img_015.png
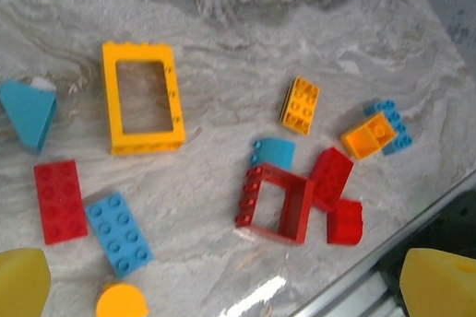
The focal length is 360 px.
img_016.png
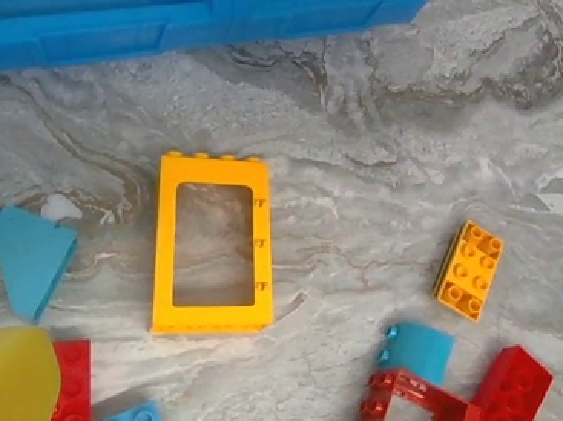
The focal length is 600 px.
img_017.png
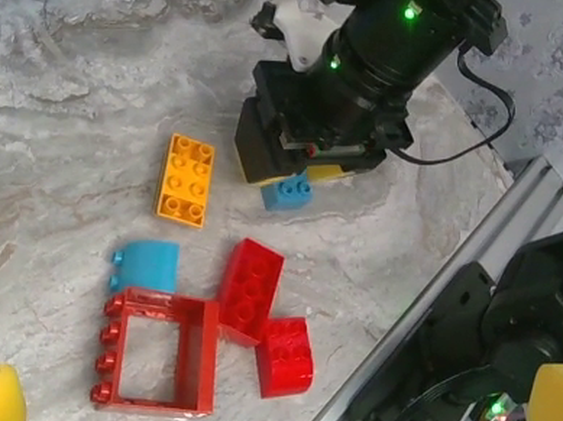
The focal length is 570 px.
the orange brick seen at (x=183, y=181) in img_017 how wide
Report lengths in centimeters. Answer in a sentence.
A gripper closing on the orange brick seen at (x=183, y=181) in img_017 needs an opening of about 3.3 cm.

